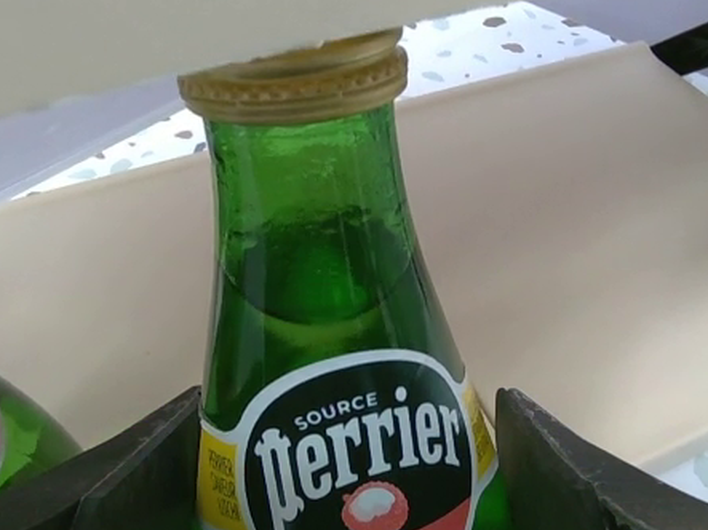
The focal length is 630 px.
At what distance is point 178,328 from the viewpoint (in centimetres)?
27.1

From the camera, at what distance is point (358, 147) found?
0.266ft

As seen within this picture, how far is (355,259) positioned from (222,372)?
26mm

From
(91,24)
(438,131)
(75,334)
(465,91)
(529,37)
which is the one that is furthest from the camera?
(529,37)

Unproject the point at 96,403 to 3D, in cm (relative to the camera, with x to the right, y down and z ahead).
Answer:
(-10.1, 5.5, 24.8)

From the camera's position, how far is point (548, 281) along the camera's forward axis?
278 millimetres

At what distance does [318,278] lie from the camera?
0.085 meters

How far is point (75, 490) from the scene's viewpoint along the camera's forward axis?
0.273 feet

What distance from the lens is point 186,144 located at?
1.298ft

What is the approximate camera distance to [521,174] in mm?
327

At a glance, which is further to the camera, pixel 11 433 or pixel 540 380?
pixel 540 380

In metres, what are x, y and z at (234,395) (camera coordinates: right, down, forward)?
(-0.017, 0.019, 0.090)

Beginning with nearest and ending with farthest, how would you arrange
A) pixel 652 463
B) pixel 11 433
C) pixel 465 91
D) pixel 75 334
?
pixel 11 433 < pixel 652 463 < pixel 75 334 < pixel 465 91

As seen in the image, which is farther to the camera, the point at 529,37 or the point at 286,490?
the point at 529,37

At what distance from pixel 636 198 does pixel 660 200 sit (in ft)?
0.040

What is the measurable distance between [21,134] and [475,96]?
10.85 inches

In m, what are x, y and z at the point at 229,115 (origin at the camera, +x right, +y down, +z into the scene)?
(-0.015, -0.018, 0.078)

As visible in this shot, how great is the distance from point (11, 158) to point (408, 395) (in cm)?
37.3

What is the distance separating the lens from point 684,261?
283mm

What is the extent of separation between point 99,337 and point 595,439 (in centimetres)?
20.7

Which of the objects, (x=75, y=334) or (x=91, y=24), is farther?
(x=75, y=334)

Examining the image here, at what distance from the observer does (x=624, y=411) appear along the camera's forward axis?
0.233 meters
